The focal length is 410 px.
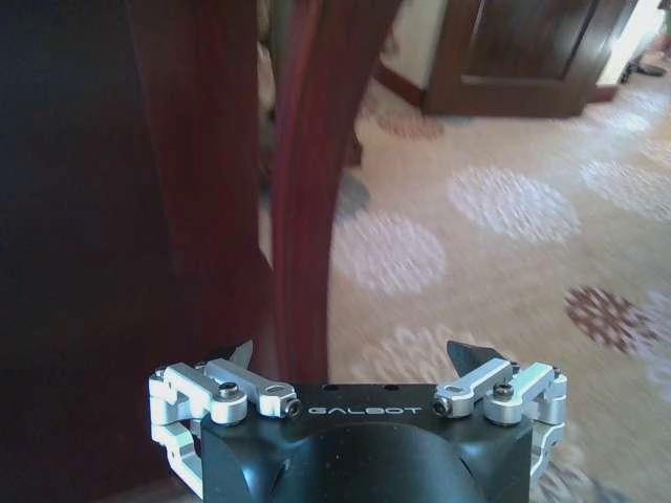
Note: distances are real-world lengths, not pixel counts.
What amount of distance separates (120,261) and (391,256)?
64.0 centimetres

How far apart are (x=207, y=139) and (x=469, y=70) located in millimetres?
1474

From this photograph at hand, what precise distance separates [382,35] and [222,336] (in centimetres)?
59.7

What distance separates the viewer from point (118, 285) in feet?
2.633

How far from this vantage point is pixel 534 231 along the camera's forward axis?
1247 millimetres

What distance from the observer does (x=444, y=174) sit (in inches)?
57.44

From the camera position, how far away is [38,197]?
663 mm

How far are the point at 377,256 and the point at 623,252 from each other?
0.757 metres

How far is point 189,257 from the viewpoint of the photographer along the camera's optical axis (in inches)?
32.95

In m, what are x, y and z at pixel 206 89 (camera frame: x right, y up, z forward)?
(-0.201, 0.265, 0.655)

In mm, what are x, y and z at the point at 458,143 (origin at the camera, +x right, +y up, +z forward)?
(523, 457, 1678)

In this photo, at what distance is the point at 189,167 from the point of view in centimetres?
72.5

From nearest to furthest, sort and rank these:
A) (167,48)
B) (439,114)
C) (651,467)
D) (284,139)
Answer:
(284,139) < (167,48) < (651,467) < (439,114)

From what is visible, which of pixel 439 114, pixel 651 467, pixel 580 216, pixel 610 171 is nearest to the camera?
pixel 651 467

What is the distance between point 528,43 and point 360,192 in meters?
1.127

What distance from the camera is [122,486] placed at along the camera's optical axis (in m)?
0.553

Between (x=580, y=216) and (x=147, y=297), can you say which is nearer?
(x=147, y=297)

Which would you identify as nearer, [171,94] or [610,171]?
[171,94]

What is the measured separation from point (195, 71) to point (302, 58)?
409 mm

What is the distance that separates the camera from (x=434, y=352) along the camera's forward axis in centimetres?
86.1

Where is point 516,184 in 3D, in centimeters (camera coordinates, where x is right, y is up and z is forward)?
(65.8, 24.7, 145.2)

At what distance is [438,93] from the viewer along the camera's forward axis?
1818 millimetres

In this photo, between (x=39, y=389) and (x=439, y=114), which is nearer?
(x=39, y=389)
